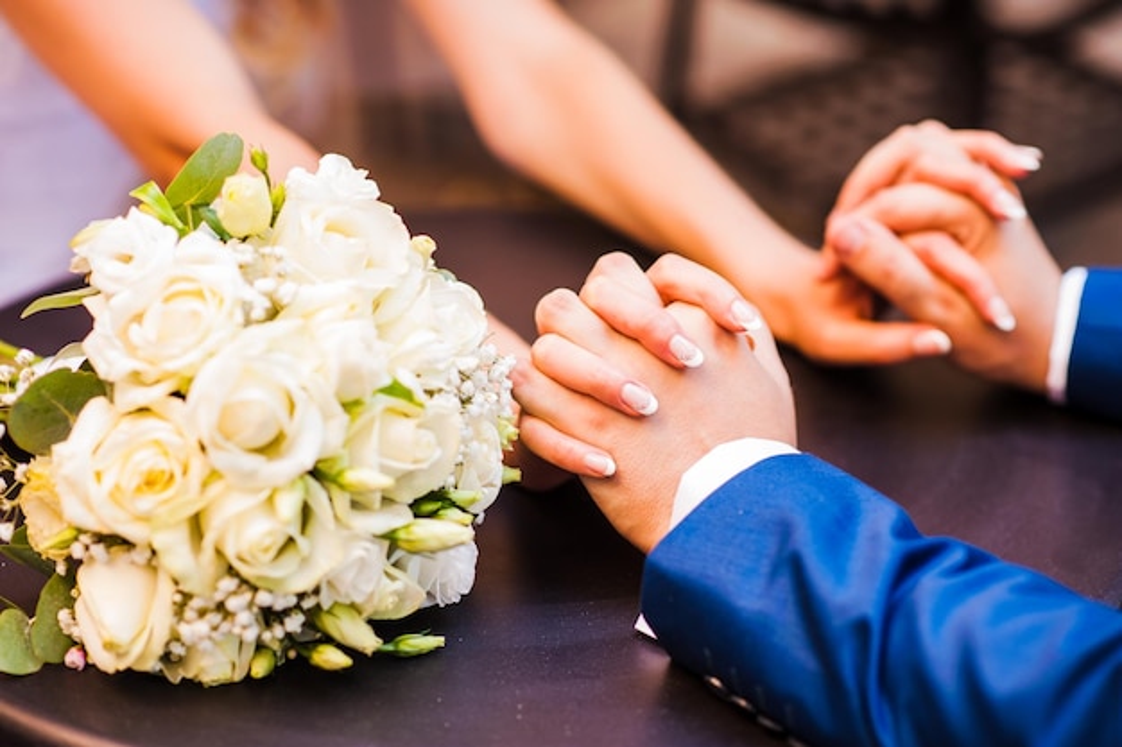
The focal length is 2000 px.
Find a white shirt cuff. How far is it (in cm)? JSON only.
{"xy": [716, 479], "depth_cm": 75.5}
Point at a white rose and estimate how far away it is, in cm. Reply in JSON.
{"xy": [165, 325], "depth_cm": 65.3}
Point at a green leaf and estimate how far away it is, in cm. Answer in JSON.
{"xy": [49, 620], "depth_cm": 69.6}
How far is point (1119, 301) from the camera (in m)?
0.96
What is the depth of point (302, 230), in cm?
68.6
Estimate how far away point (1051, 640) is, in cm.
66.2
